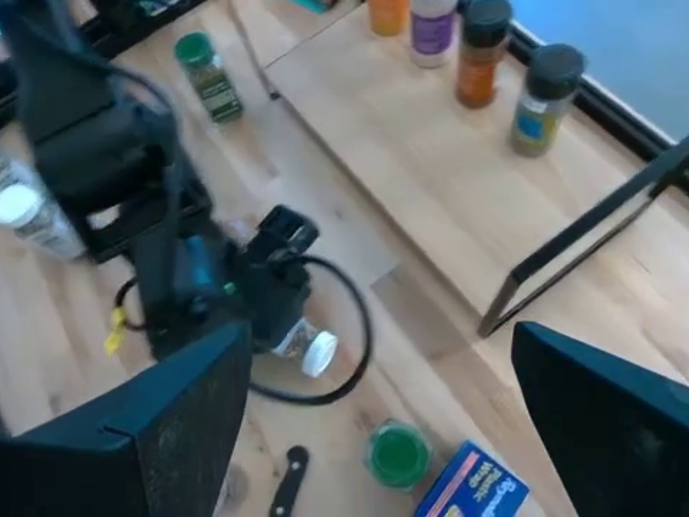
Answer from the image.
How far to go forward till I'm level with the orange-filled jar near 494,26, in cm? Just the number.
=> 35
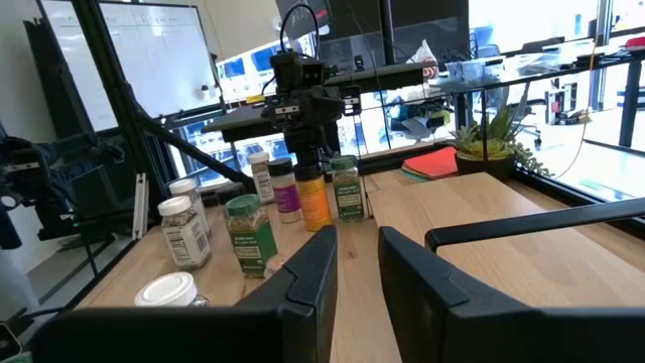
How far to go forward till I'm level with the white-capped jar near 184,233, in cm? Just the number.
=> 33
